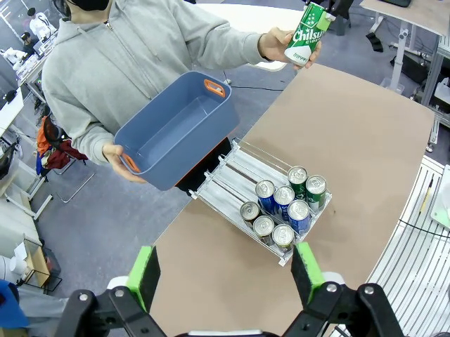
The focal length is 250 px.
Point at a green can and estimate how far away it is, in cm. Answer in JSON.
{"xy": [316, 182], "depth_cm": 59.5}
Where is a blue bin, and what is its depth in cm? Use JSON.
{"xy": [183, 123], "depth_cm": 73.4}
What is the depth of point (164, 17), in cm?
66.4
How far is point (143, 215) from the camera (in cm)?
194.9
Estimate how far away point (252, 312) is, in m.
0.61
